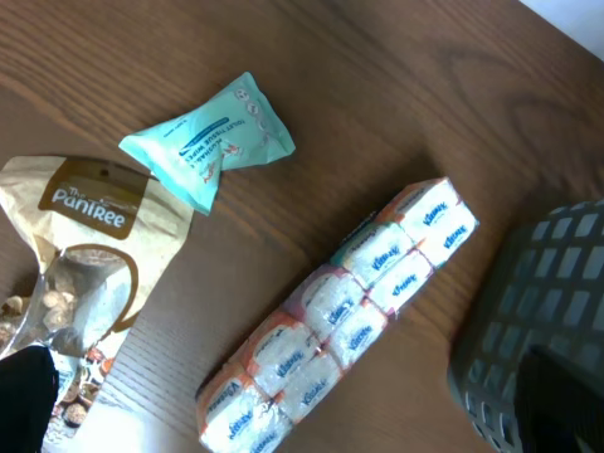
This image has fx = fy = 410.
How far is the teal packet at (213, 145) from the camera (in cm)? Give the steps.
Actual size ≈ 11.4 cm
Edges: (160, 180), (270, 108)
Size in pixels = sqrt((270 - 160)^2 + (180 - 108)^2) = 131 px
Distance = focal length * actual size / size in pixels = 410 * 11.4 / 131 = 35.7 cm
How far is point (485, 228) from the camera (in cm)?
40.6
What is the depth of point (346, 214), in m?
0.39
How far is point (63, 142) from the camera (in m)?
0.35
